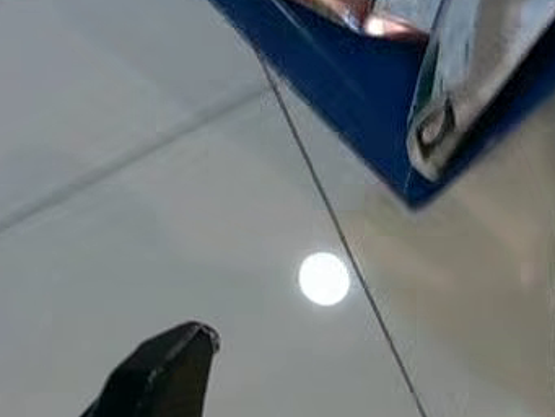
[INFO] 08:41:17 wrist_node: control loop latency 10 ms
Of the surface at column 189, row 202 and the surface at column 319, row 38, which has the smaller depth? surface at column 319, row 38
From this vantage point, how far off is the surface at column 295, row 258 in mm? 663
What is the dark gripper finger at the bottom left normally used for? Gripping and picking up objects
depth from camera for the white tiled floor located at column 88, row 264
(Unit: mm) 729
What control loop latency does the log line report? 10 ms
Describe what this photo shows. A pale, glossy surface with thin lines across it fills most of the view, with a bright round white spot on it. A blue corner holding shiny, crumpled-looking material is at the upper right. A dark, tapered tip pokes in from the bottom left.
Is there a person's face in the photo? No, there is no face in view.
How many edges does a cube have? Twelve
